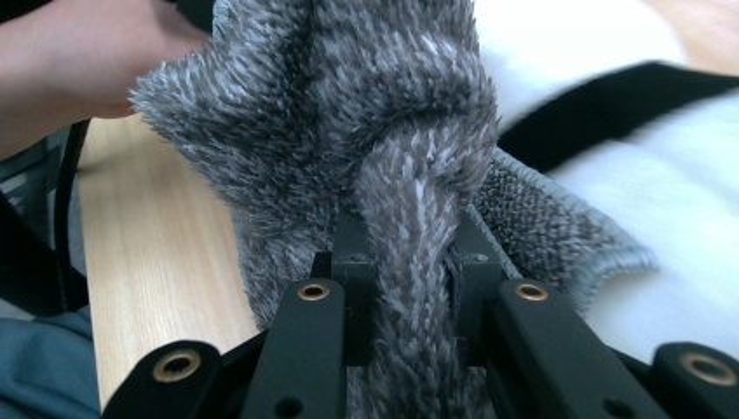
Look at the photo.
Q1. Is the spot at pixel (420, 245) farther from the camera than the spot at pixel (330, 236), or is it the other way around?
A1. Depth comparison of the spot at pixel (420, 245) and the spot at pixel (330, 236): the farther is the spot at pixel (330, 236).

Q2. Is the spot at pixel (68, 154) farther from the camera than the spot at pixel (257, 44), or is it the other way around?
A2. Depth comparison of the spot at pixel (68, 154) and the spot at pixel (257, 44): the farther is the spot at pixel (68, 154).

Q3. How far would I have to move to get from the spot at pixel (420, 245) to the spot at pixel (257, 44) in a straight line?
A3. Going straight from the spot at pixel (420, 245) to the spot at pixel (257, 44) covers 0.054 m.

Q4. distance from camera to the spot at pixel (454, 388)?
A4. The camera is separated from the spot at pixel (454, 388) by 0.073 m.

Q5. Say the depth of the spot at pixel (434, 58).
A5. The distance from the camera to the spot at pixel (434, 58) is 0.077 m.

